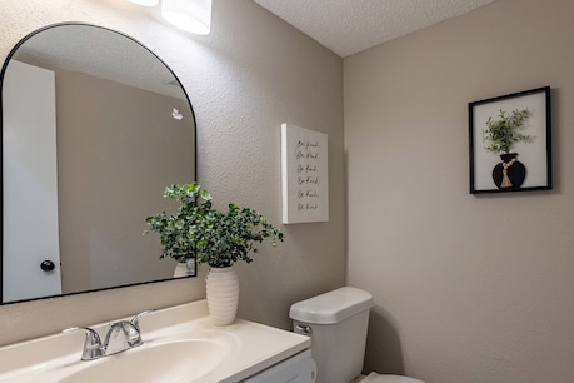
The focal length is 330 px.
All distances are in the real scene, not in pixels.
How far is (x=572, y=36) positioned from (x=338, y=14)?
3.31 feet

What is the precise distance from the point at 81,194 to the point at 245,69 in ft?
2.75

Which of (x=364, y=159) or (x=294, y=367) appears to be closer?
(x=294, y=367)

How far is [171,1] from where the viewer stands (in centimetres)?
116

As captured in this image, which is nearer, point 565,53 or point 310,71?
point 565,53

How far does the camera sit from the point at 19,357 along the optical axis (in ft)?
2.95

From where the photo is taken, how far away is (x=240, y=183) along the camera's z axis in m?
1.46

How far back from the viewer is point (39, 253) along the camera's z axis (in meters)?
0.98

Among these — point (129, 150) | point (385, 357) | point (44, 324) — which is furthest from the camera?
point (385, 357)

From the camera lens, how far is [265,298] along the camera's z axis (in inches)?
58.8

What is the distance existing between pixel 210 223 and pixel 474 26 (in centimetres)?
152

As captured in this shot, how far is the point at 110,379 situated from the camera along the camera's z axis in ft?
3.10

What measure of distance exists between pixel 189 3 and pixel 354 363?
163cm

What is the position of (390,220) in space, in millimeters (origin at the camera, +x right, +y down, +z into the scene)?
(592, 169, 1769)

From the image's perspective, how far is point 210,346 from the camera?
1.03m

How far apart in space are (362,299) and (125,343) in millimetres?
1007

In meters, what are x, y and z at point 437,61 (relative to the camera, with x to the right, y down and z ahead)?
(0.79, -0.66, 1.66)

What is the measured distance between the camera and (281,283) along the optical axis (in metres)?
1.57

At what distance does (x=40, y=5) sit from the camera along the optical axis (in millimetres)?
1038

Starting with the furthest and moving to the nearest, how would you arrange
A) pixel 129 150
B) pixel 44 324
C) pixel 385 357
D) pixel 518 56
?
1. pixel 385 357
2. pixel 518 56
3. pixel 129 150
4. pixel 44 324

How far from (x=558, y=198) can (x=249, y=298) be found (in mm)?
1388

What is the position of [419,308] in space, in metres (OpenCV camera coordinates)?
(0.71, 0.62, 1.63)
